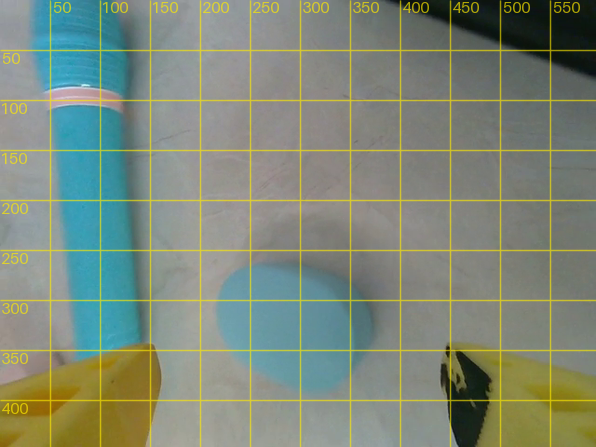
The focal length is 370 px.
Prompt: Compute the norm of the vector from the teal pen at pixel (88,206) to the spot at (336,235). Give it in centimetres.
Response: roughly 12.8 cm

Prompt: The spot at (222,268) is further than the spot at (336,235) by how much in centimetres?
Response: Roughly 3.1 cm farther from the camera.

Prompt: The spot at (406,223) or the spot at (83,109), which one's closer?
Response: Should be the spot at (406,223).

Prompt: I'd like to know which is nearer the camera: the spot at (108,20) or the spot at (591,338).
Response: Looks like the spot at (591,338).

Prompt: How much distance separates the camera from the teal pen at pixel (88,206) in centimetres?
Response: That's 18.4 cm.

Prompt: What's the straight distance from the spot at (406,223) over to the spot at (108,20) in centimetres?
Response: It comes to 18.5 cm.

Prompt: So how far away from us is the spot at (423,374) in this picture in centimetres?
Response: I'd say 12.8 cm.

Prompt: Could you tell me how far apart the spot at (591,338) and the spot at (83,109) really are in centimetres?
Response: Straight line: 22.6 cm.

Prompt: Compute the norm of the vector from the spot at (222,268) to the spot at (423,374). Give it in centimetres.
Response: Roughly 9.9 cm in a straight line.

